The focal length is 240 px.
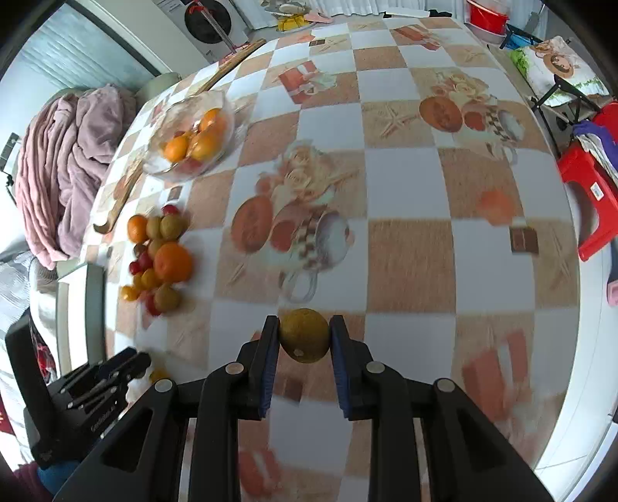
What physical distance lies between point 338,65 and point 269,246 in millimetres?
245

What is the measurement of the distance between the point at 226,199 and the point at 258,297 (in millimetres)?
104

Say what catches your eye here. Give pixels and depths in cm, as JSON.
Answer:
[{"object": "brownish-green round fruit", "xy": [304, 335], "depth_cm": 10.2}]

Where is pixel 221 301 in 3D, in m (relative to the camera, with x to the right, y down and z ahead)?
(-0.070, 0.032, 0.193)

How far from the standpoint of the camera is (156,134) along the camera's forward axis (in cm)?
23.4

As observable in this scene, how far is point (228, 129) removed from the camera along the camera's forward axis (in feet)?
0.71

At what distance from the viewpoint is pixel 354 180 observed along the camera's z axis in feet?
0.58

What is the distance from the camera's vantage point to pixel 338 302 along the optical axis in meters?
0.16

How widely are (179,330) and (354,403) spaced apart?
0.20m

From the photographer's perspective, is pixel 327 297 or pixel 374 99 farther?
pixel 374 99

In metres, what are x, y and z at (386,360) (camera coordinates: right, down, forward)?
(0.055, 0.063, 0.140)

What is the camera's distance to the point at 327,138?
0.19 m

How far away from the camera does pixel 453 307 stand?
0.13 meters

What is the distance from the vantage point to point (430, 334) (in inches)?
5.26

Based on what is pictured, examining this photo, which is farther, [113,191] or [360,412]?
[113,191]

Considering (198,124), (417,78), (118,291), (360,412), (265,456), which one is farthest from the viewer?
(118,291)

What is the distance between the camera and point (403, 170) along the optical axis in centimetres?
16.4

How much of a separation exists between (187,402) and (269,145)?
0.741ft
